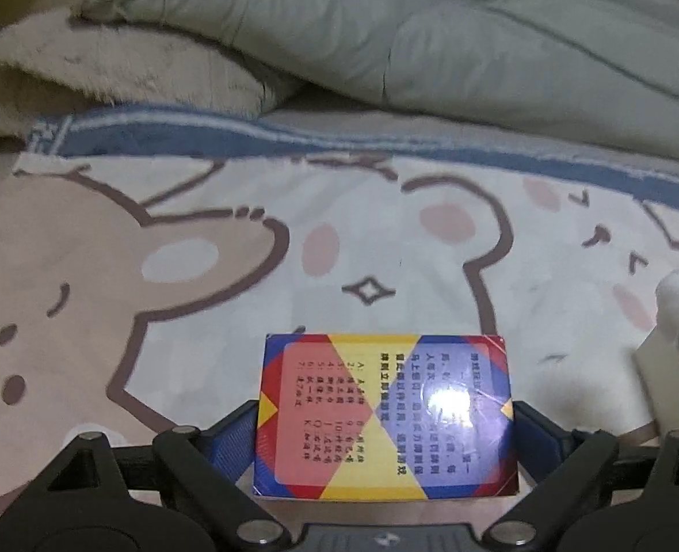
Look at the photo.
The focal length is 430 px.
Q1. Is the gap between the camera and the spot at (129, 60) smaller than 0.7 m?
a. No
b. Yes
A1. b.

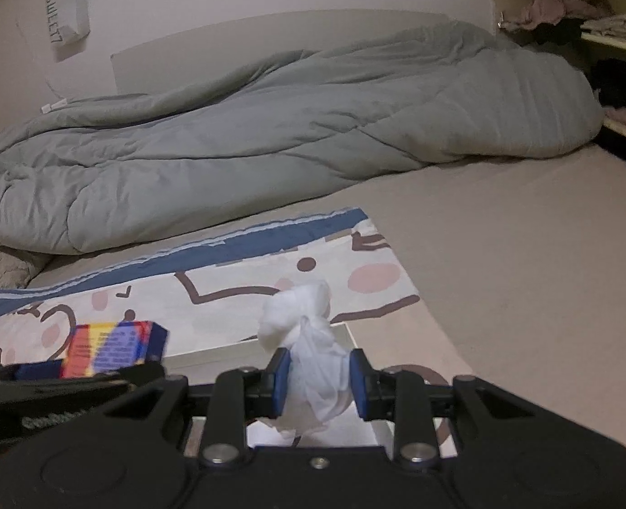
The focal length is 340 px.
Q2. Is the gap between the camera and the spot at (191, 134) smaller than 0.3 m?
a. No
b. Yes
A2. a.

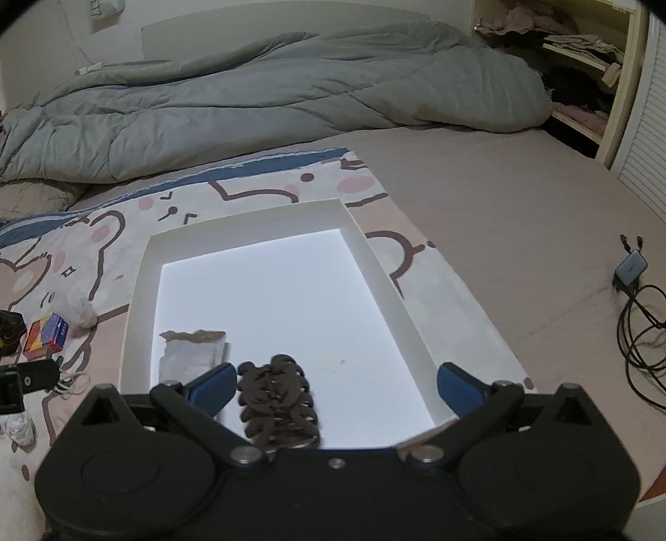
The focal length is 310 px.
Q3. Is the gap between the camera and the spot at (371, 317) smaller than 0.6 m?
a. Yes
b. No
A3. a.

